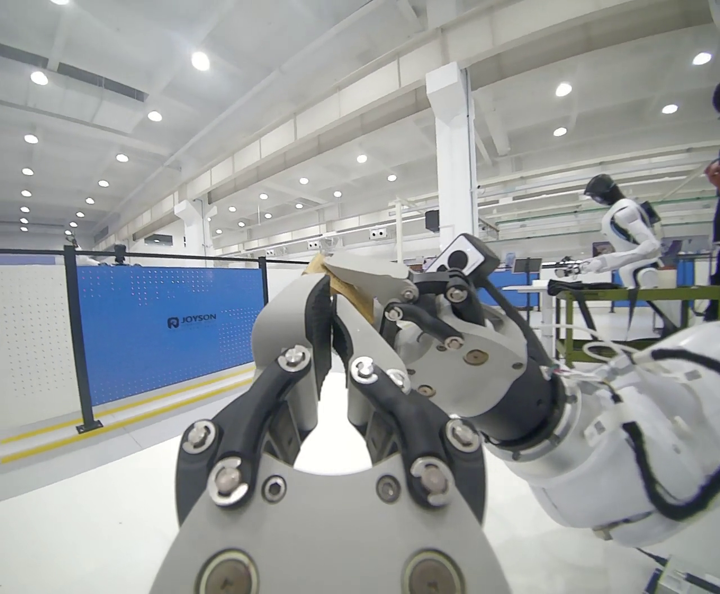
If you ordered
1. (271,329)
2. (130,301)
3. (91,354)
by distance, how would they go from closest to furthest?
(271,329) → (91,354) → (130,301)

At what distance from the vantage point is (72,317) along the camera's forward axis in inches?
61.33

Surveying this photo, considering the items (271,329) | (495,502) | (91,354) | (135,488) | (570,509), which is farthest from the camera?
(91,354)

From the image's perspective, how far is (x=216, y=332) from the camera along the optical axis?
2.318 metres

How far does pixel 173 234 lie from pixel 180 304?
5164 millimetres

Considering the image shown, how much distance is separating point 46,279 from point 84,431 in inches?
36.66

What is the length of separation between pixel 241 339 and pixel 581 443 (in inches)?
102.57

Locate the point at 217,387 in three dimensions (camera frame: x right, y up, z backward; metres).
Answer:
(-1.032, -0.729, -2.226)

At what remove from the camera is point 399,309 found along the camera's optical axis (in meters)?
0.139

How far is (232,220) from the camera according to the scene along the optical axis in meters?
6.405

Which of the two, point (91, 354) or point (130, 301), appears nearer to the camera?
point (91, 354)

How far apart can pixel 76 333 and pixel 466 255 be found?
221.8cm

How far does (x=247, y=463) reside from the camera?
0.062m

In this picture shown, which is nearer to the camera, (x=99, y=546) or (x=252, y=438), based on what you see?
(x=252, y=438)

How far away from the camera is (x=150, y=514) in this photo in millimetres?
306

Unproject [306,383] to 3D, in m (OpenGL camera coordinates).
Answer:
(-0.011, -0.027, -0.086)

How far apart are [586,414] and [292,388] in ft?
0.548

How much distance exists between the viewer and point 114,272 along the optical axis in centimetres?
174.7

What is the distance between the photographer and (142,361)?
1.864 m

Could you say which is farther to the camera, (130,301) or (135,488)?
(130,301)

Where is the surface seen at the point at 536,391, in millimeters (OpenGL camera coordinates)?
(110, -51, -147)

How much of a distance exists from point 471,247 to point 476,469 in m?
0.188

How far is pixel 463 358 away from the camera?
0.143 meters
